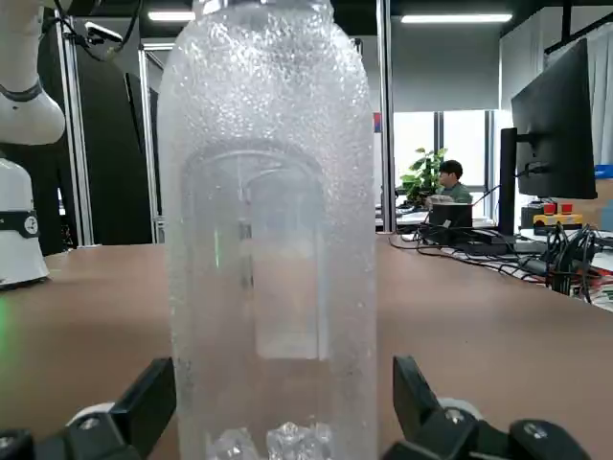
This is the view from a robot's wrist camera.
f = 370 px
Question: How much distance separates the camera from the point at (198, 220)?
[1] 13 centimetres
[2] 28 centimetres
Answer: 1

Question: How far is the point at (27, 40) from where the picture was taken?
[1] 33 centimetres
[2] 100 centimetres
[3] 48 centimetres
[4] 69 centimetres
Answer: 4

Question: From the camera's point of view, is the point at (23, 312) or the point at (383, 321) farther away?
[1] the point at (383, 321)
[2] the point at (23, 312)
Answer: 2

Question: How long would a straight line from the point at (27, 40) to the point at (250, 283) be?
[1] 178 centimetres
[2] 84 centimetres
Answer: 2

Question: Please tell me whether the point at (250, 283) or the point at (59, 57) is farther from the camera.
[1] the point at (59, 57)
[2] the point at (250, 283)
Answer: 1

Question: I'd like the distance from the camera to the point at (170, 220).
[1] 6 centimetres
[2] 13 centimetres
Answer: 2

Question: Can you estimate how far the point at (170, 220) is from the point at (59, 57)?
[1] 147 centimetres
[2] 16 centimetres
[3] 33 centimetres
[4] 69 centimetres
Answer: 1

